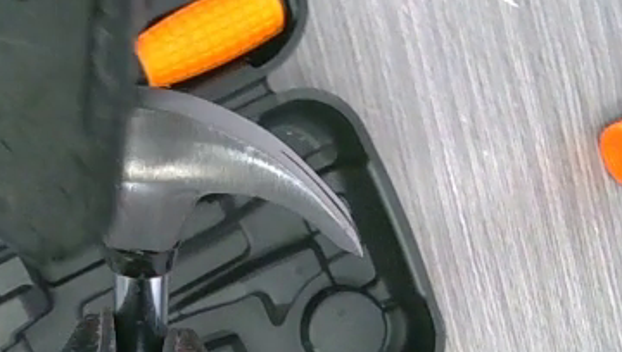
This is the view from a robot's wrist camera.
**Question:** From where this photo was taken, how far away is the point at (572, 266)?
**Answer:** Its depth is about 39.1 cm.

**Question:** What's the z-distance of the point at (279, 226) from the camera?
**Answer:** About 32.7 cm from the camera.

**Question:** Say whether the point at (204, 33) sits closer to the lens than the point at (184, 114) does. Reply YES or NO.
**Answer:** NO

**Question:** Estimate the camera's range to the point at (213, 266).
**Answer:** That's 31.5 cm.

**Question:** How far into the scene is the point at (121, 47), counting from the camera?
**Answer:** About 8.0 cm.

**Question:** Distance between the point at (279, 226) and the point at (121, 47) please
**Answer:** My estimate is 24.9 cm.

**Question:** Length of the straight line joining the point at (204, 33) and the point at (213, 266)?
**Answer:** ~9.6 cm

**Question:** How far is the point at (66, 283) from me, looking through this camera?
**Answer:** Its depth is about 29.3 cm.

